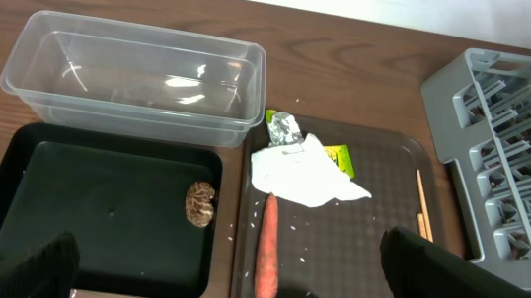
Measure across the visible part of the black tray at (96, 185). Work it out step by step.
True size ~ 19.1 cm
Edge pixels: (80, 288), (100, 133)
Apparent size = sqrt((100 - 80)**2 + (288 - 133)**2) = 156 px
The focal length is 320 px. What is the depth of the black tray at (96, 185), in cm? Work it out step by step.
Depth = focal length * true size / apparent size = 320 * 19.1 / 156 = 39.2 cm
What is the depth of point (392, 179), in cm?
49.7
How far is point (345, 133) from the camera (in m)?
0.52
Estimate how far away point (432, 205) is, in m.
0.48
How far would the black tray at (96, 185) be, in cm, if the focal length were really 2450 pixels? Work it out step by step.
Depth = focal length * true size / apparent size = 2450 * 19.1 / 156 = 300.0 cm
